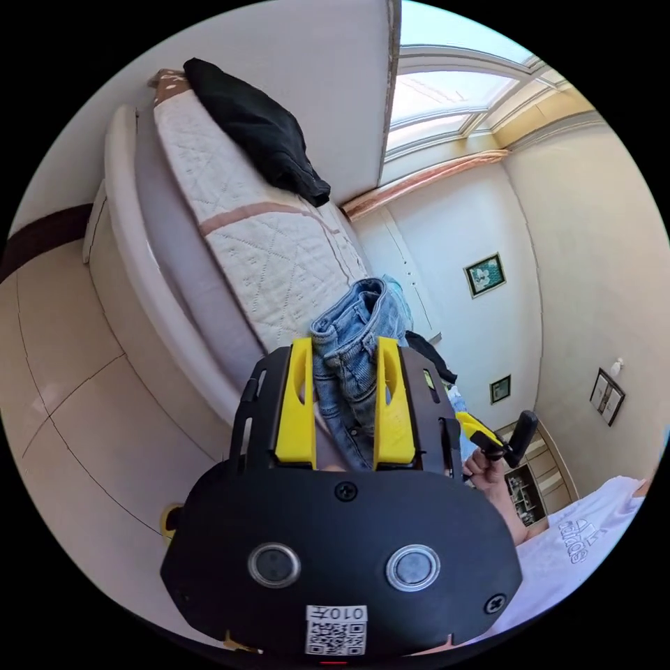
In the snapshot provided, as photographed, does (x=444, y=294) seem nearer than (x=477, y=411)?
Yes

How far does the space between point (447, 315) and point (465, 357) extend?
90.6cm

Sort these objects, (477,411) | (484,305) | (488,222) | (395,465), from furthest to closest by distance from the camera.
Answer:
(477,411)
(484,305)
(488,222)
(395,465)

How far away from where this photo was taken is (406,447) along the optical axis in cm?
6.4

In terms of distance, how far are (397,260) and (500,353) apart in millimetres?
2591

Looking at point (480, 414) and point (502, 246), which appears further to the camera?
point (480, 414)

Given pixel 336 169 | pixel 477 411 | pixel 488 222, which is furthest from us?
pixel 477 411

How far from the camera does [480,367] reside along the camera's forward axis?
3.082 meters

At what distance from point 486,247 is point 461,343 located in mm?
1622

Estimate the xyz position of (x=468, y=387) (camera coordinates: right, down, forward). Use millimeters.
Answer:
(2577, 889, 3295)

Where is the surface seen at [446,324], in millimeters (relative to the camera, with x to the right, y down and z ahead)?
(1744, -290, 2859)

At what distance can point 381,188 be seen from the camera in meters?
1.912

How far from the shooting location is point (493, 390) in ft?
10.709

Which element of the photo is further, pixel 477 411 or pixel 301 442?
pixel 477 411

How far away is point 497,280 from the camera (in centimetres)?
242.0

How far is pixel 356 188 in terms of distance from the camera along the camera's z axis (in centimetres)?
173.0

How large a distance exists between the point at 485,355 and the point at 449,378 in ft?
9.220

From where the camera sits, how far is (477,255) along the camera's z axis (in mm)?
2332

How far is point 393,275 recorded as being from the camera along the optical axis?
2.641 meters

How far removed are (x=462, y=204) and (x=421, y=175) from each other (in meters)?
0.806

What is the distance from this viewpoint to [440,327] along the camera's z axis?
2891mm

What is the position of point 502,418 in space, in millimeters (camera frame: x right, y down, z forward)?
(4062, 1865, 3573)

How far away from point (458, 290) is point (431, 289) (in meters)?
0.460
